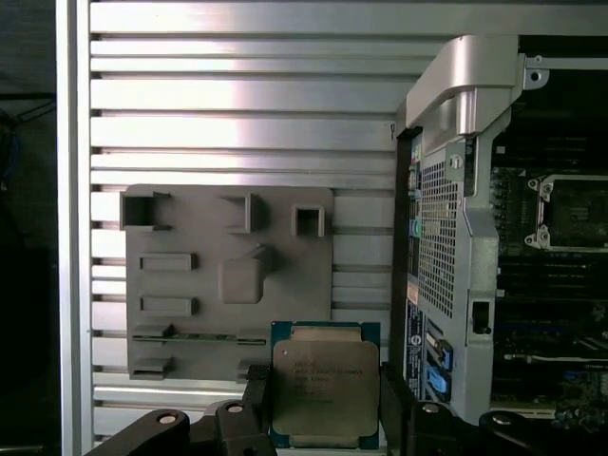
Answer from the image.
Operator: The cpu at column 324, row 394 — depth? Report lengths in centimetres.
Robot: Roughly 15.0 centimetres
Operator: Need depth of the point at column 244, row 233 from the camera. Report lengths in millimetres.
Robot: Roughly 394 millimetres
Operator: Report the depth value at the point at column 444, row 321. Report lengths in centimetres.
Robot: Roughly 26.9 centimetres
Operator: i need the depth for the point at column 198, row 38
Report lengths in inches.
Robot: Roughly 15.4 inches
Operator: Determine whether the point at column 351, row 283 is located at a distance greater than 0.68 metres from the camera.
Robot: No
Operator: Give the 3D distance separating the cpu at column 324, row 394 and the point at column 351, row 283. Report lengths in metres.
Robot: Roughly 0.254 metres
